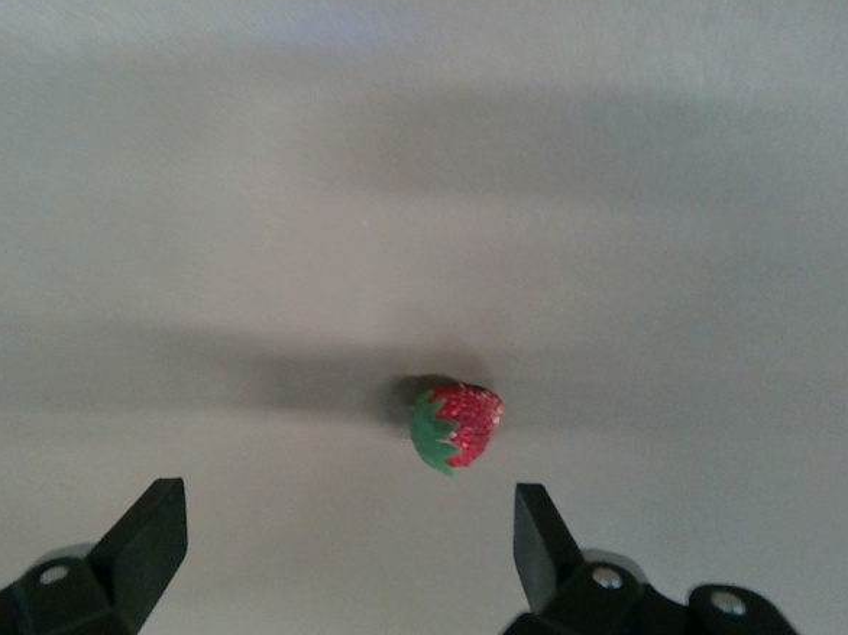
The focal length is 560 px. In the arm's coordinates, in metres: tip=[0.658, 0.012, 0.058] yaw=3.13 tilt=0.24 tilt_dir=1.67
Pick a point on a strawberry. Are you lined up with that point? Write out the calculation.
Strawberry: pixel (455, 417)
Where the gripper would land: (359, 391)
Gap right in the image ≈ 0.034 m
Gap up in the image ≈ 0.002 m
Image right, in the arm's axes = (cos(yaw), sin(yaw)) = (cos(3.13), sin(3.13)) = (-1.000, 0.012)
Image up, in the arm's axes = (-sin(yaw), cos(yaw)) = (-0.012, -1.000)
Move = gap right * image right + gap up * image up = 0.034 * (-1.000, 0.012) + 0.002 * (-0.012, -1.000) = (-0.034, -0.002) m
New position = tip + move = (0.658, 0.012) + (-0.034, -0.002) = (0.624, 0.010) m
Distance to move = sqrt((-0.034)^2 + (-0.002)^2) = 0.034 m
Lined up (within 0.02 m)? 0.034 >= 0.02, so no
